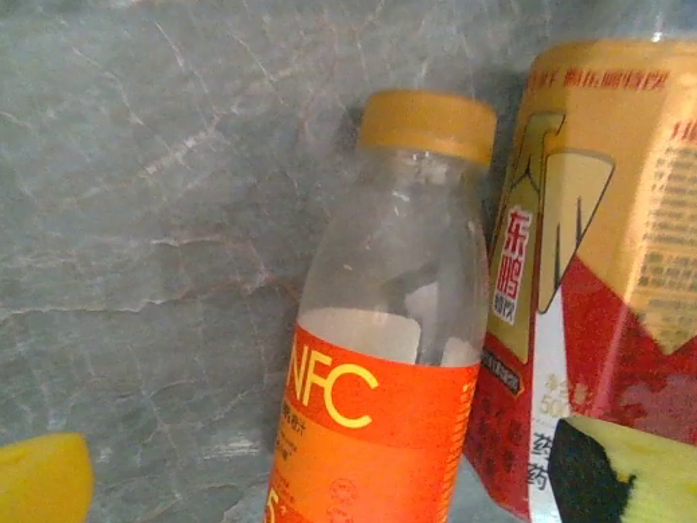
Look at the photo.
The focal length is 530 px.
* **tool tip to the orange-labelled bottle @ 380,395 along axis (cm):** 4.0
* **tool-frame planar gripper move to the red-and-gold bottle @ 622,274 (cm; positive means right and down):** 7.7, -0.8
* **L/R of the orange-labelled bottle @ 380,395 w.r.t. gripper:** right
* **the red-and-gold bottle @ 622,274 depth along approach from the gripper tips (cm):** 4.9
